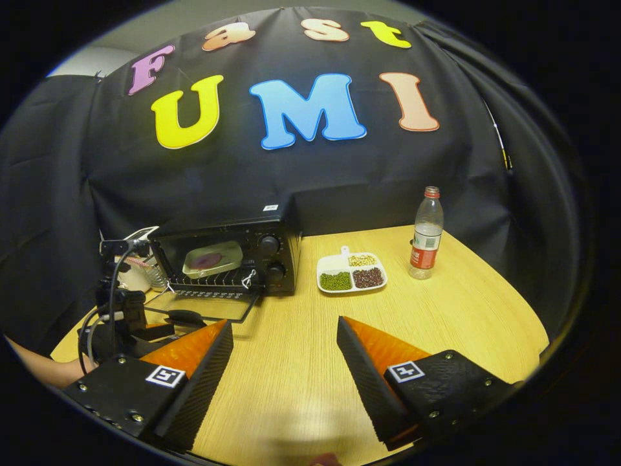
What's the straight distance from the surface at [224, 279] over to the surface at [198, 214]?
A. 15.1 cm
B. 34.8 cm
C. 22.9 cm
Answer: C.
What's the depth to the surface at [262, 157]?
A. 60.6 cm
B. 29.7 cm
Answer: A.
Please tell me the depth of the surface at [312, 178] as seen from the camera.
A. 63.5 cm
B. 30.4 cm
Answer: A.
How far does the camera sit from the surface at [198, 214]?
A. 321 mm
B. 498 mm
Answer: B.
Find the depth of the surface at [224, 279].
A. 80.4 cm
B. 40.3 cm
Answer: B.
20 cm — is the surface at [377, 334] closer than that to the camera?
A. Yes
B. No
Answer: A.
